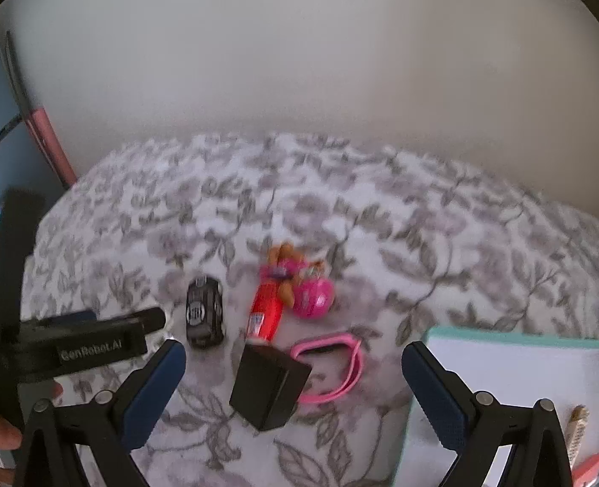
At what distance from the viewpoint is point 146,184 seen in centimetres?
41.4

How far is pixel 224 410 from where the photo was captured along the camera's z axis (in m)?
0.164

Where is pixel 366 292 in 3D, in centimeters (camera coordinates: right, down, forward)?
(5.8, 4.2, 21.9)

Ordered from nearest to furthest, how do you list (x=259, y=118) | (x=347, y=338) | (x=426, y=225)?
(x=347, y=338)
(x=426, y=225)
(x=259, y=118)

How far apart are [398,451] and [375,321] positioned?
0.108 meters

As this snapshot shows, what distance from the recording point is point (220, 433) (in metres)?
0.152

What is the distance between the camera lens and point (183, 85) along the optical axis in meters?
0.481

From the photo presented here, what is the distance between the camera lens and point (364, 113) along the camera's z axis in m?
0.401

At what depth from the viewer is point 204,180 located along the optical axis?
37.9 cm

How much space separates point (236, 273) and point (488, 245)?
27.1 centimetres

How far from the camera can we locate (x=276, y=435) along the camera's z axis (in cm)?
15.0

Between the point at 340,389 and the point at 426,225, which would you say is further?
the point at 426,225

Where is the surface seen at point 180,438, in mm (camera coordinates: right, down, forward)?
(-94, 152, 147)

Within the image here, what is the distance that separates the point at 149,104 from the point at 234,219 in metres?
0.542

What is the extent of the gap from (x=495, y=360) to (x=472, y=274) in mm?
88

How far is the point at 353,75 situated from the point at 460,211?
0.896 feet

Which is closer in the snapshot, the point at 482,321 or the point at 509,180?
the point at 482,321

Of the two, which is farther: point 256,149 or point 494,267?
point 256,149

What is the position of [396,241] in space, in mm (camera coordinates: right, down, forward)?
(97, -3, 249)

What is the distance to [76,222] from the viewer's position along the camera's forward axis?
38.6 centimetres

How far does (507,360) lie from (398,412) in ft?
0.354

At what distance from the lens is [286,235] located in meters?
0.276

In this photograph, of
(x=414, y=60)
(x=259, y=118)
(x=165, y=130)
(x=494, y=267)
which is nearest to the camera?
(x=494, y=267)
